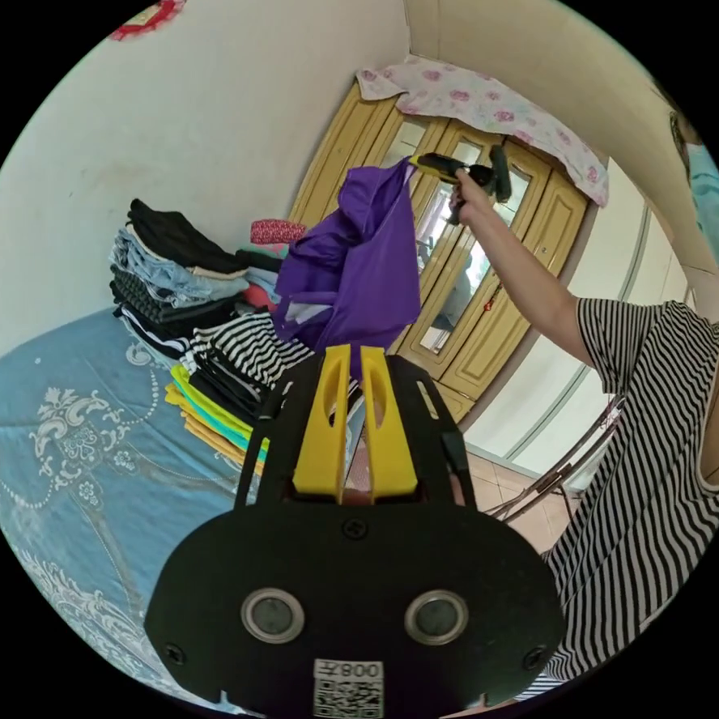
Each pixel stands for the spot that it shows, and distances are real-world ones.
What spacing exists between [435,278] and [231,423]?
2000 mm

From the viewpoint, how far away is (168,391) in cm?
61.1

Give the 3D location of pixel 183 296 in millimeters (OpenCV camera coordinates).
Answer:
(-672, -239, 688)

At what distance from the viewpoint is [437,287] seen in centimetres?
200.5

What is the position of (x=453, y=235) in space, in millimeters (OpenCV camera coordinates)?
(852, -1112, 1759)

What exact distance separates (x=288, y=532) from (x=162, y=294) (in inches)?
38.18

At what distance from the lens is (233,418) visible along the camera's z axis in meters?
0.571

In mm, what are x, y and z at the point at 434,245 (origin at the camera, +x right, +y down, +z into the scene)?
(688, -1036, 1857)

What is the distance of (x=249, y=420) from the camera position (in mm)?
549

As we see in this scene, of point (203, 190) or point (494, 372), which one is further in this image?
point (494, 372)

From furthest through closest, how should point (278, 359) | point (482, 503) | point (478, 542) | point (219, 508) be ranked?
point (482, 503), point (278, 359), point (219, 508), point (478, 542)

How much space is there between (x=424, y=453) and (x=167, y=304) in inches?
38.83

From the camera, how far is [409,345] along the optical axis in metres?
2.281

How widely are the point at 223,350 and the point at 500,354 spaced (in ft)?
7.600

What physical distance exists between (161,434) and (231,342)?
1.293 ft

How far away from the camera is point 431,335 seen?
7.208 ft

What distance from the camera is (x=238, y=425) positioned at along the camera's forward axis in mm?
583

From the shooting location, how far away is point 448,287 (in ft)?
6.476

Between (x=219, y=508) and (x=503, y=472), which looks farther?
(x=503, y=472)

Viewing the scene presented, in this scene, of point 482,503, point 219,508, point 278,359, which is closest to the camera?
point 219,508

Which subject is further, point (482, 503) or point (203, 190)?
point (482, 503)

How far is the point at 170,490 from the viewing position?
430 millimetres

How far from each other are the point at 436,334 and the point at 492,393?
875mm
